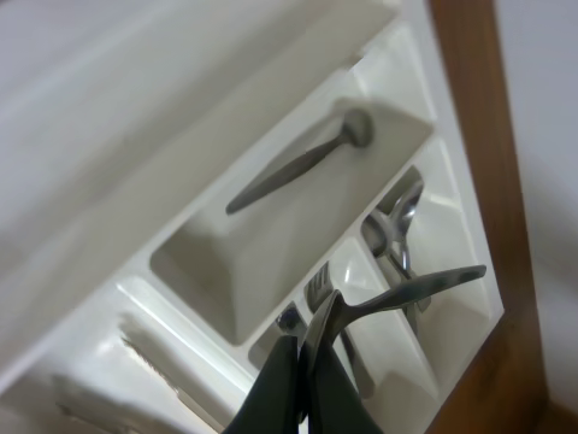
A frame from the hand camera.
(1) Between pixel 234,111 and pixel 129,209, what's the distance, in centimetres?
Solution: ~7.3 cm
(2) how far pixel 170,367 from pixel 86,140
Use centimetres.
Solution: ~13.8 cm
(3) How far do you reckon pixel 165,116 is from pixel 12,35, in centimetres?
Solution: ~7.5 cm
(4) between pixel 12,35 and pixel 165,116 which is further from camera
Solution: Pixel 165,116
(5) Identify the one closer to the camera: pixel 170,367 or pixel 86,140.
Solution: Pixel 86,140
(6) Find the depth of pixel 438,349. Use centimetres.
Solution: ~39.5 cm
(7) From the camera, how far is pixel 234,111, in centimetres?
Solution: ~20.9 cm
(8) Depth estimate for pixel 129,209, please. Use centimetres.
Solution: ~18.7 cm
